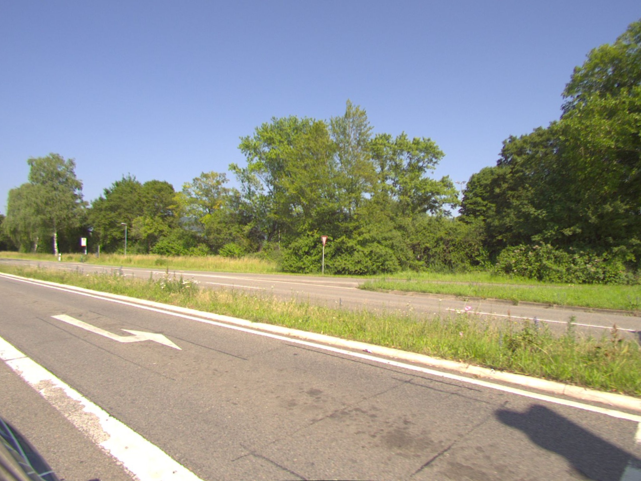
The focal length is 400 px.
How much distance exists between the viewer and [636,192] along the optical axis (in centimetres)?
2440

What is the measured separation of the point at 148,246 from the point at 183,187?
40.1 ft

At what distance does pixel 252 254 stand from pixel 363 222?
2521cm

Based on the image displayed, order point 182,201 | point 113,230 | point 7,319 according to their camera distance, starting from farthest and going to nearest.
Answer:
1. point 113,230
2. point 182,201
3. point 7,319

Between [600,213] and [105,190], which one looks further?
[105,190]

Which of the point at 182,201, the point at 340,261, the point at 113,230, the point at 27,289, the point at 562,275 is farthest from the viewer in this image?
the point at 113,230

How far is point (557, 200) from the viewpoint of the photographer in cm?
2263

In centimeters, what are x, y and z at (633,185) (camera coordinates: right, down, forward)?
(1707, -290, 2130)

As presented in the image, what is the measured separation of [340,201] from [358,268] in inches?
234

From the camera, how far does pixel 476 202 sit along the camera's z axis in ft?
185

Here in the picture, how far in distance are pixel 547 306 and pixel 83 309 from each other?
12951mm

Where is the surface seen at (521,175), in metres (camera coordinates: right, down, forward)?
(15.70, -4.91, 30.84)

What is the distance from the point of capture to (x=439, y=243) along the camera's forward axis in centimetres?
3551

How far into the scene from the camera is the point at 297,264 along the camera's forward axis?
96.9 feet

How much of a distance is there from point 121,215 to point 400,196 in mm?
50210

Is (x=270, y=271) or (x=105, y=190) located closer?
(x=270, y=271)

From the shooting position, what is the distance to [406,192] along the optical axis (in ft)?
130

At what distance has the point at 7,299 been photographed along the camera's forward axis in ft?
40.3

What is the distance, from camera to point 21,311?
975 centimetres

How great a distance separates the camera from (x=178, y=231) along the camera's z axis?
63.7 metres

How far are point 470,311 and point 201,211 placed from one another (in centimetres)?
5443

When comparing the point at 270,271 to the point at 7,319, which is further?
the point at 270,271

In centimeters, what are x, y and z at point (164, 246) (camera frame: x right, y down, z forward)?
(-2360, 92, 6113)
